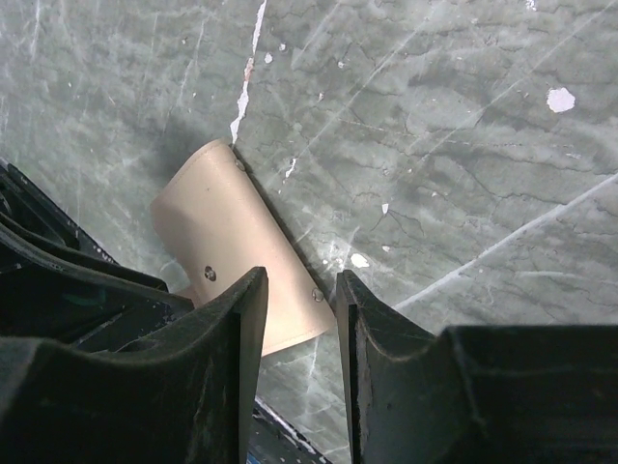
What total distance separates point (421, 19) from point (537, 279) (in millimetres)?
97

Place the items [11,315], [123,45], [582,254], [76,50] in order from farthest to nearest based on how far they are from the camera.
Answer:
[76,50] → [123,45] → [11,315] → [582,254]

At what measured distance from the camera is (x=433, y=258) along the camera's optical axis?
150mm

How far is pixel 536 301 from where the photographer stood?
0.438 ft

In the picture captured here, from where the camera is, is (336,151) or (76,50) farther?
(76,50)

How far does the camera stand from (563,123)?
0.371 ft

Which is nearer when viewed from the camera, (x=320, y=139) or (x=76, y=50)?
(x=320, y=139)

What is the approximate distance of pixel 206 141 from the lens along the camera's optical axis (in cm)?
20.0

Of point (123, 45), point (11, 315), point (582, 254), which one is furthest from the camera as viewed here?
point (123, 45)

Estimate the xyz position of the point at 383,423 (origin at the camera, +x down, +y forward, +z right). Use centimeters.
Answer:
(3.3, 6.3, 1.1)

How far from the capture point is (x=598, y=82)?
0.11 metres

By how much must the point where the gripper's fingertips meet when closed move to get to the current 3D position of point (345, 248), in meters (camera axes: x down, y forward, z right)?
(-0.008, 0.023, 0.016)

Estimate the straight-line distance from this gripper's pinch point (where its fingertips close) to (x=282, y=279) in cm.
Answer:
2.9

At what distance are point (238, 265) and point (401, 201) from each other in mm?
86

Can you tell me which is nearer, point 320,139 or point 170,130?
point 320,139

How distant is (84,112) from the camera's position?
0.841 ft

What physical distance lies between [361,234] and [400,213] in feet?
0.07

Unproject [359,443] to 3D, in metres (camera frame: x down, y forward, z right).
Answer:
(0.051, 0.091, 0.010)

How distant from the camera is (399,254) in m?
0.16

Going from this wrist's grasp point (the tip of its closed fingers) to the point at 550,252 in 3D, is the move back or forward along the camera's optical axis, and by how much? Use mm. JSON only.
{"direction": "back", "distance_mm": 24}

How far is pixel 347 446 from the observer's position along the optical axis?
21.5 cm

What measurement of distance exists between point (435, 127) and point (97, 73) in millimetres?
214

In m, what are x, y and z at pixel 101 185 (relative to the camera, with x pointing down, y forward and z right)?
(-0.032, 0.274, -0.156)

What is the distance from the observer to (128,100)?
0.23 m

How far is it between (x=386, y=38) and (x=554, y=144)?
6.6 centimetres

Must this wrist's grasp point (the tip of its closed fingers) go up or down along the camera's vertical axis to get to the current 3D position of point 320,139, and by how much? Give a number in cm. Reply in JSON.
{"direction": "up", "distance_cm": 5.5}

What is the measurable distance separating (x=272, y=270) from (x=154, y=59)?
0.13 meters
